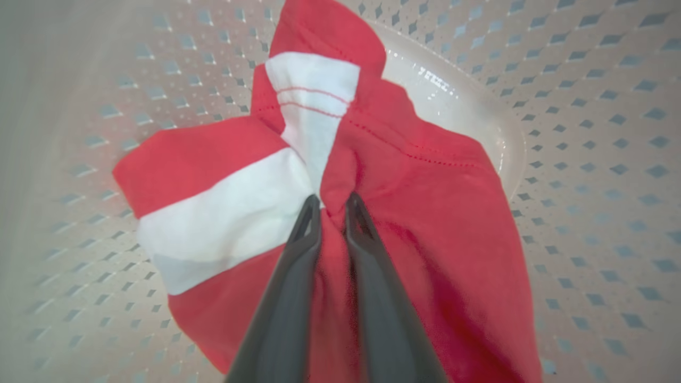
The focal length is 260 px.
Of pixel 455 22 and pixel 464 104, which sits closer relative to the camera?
pixel 455 22

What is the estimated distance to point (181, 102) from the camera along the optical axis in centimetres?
14.2

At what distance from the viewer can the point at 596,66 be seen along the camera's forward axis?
0.359ft

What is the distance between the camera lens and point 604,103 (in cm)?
11.4

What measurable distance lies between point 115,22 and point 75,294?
0.14 m

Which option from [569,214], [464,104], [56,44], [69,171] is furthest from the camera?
[464,104]

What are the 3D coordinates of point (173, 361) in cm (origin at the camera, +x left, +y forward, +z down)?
(10.2, 15.1, 10.9)

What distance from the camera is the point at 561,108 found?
0.447 feet

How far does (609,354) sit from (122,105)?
0.22 metres

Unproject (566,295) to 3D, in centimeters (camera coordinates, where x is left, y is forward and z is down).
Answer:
(-10.2, 11.3, 5.1)

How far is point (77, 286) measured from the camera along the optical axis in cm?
12.9

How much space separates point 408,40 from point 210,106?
5.35 inches

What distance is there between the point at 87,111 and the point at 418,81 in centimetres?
18.4

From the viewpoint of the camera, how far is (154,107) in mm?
128

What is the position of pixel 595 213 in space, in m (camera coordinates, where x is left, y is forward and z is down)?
(-0.118, 0.116, 0.014)

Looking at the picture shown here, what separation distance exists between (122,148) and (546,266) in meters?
0.22

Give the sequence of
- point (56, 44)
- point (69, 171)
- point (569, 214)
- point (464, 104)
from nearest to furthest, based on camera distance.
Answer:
point (56, 44), point (69, 171), point (569, 214), point (464, 104)

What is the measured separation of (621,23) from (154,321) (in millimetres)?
280

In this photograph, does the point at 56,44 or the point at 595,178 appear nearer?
the point at 56,44

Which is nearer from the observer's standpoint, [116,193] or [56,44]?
[56,44]

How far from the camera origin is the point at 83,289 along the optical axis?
0.13 m

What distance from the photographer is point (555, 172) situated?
0.14 meters

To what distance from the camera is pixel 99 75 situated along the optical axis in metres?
0.10
